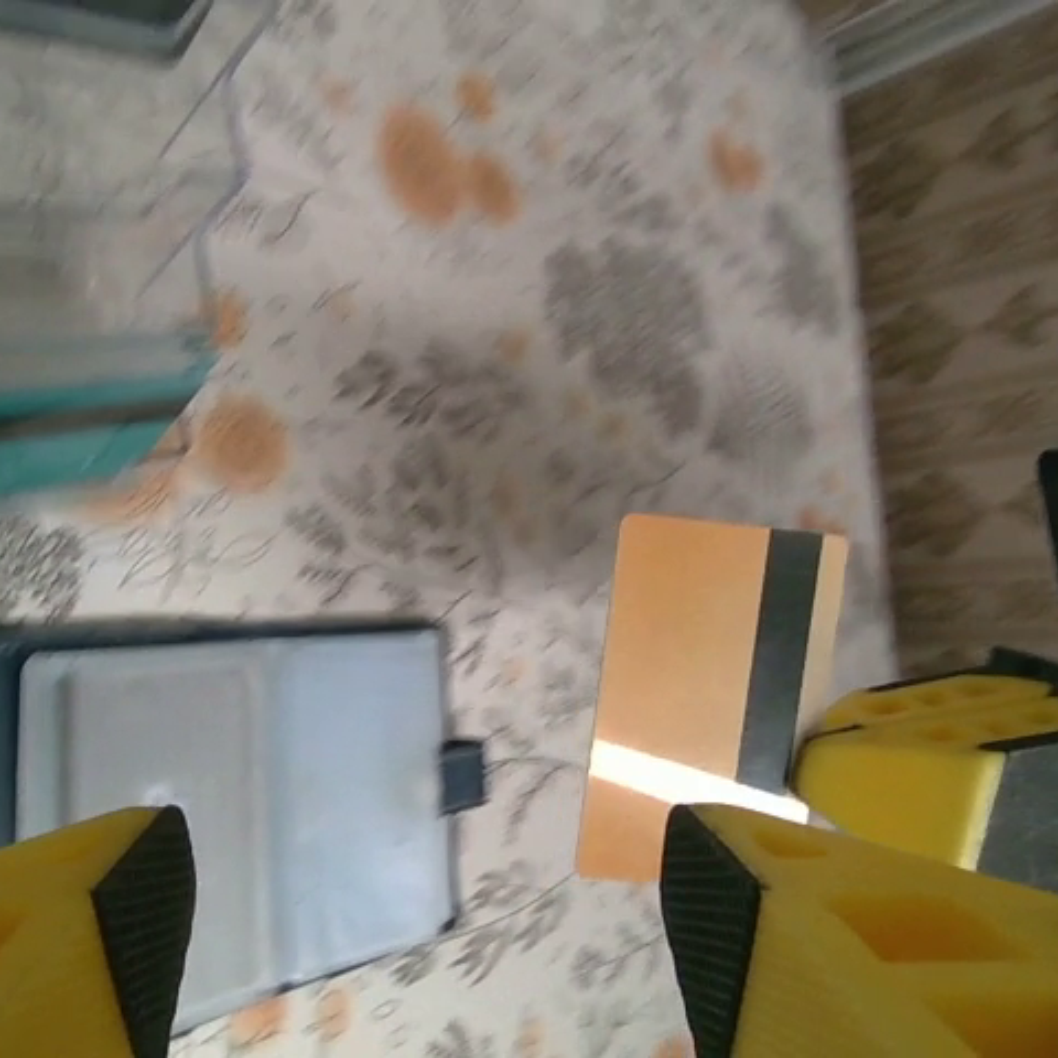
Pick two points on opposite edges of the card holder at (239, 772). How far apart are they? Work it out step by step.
True size ~ 10.1 cm
Edge pixels: (219, 627), (219, 1015)
Apparent size = 1015 - 627 = 388 px
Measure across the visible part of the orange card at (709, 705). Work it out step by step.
True size ~ 4.6 cm
Edge pixels: (600, 691), (801, 718)
Apparent size = sqrt((801 - 600)**2 + (718 - 691)**2) = 203 px
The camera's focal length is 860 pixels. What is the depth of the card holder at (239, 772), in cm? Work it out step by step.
Depth = focal length * true size / apparent size = 860 * 10.1 / 388 = 22.4 cm
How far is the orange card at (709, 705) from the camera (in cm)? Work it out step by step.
Depth = focal length * true size / apparent size = 860 * 4.6 / 203 = 19.5 cm
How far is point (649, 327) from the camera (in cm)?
43.3
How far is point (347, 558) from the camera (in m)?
0.279
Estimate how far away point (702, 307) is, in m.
0.477
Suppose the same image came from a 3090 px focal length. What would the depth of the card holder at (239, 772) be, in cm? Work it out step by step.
Depth = focal length * true size / apparent size = 3090 * 10.1 / 388 = 80.4 cm
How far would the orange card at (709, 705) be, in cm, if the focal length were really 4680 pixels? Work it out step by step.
Depth = focal length * true size / apparent size = 4680 * 4.6 / 203 = 106.0 cm
